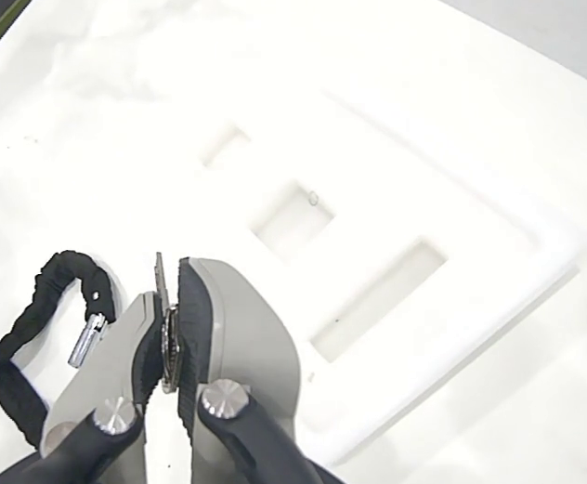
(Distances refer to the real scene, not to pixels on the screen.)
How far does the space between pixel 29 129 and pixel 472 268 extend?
511 mm

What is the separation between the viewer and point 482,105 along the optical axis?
14.46 inches

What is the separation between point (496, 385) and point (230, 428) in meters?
0.272

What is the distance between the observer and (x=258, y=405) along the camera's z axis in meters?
0.085

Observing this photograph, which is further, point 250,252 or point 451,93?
point 451,93

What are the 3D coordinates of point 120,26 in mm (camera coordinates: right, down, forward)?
(-205, -258, 518)

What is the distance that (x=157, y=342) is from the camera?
0.356ft

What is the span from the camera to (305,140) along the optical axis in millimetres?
366

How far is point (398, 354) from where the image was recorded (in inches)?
11.37

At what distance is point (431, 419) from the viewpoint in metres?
0.307

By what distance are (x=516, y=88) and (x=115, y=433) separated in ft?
1.241

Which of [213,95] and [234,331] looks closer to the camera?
[234,331]

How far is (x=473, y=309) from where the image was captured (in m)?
0.288

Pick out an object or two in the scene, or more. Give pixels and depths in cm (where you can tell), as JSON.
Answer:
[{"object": "key", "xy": [163, 284]}, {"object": "lock", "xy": [29, 342], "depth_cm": 41.2}]

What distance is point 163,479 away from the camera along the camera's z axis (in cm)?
33.1

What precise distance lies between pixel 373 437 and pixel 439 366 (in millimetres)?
74

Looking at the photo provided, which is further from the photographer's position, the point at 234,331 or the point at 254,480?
the point at 234,331

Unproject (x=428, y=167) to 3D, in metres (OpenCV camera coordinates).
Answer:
(0.087, -0.049, 0.333)
